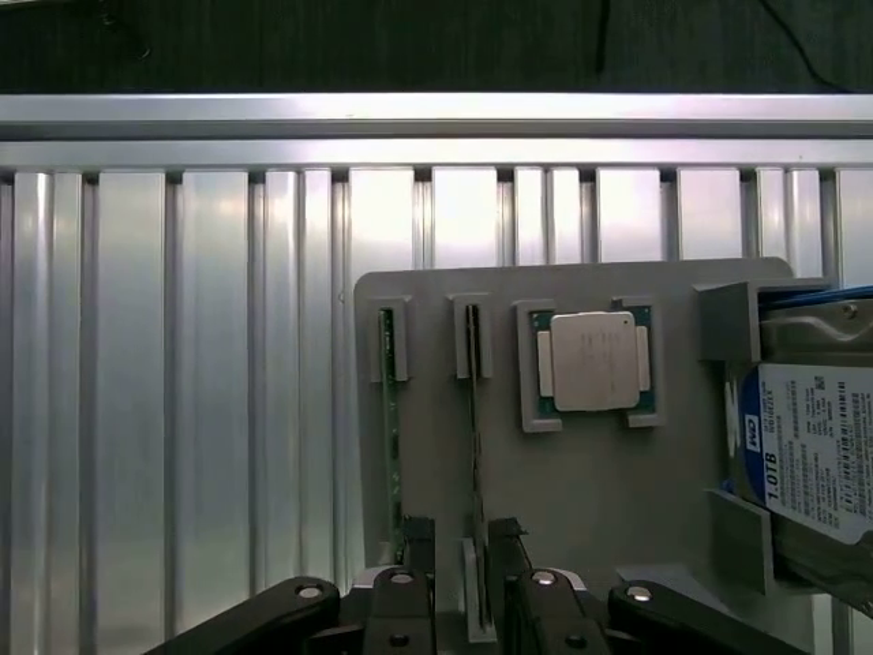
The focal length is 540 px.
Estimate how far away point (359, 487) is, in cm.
25.1
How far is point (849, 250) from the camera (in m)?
0.26
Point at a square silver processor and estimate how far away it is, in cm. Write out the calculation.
Pixel: (595, 371)
Endpoints: (592, 312), (597, 410)
Apparent size = √((597 - 592)² + (410 - 312)²) = 98 px
Actual size ≈ 4.3 cm
Depth = focal length × actual size / apparent size = 540 × 4.3 / 98 = 23.7 cm
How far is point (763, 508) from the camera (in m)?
0.22
